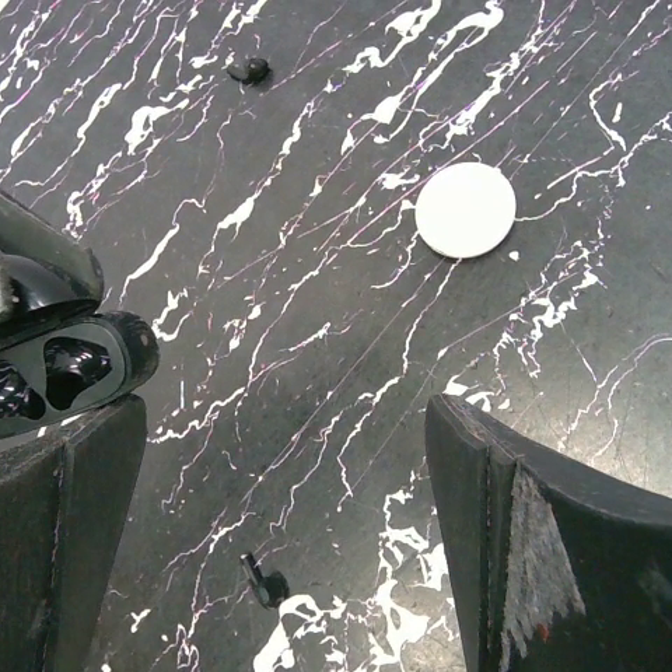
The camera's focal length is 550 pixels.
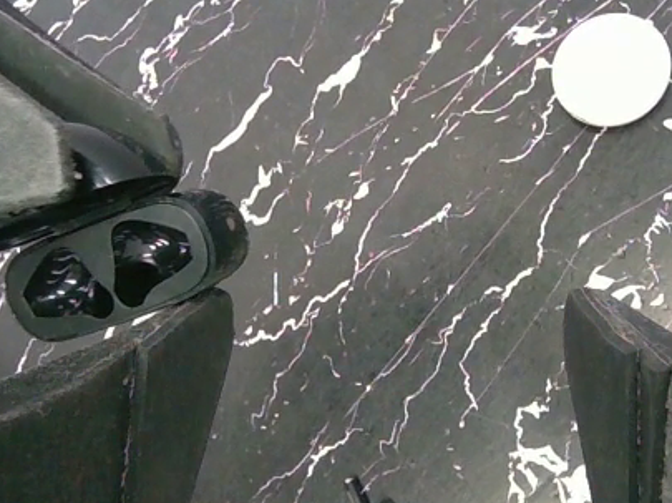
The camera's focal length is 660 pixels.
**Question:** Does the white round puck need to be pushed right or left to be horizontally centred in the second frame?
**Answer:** left

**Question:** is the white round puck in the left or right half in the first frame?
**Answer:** right

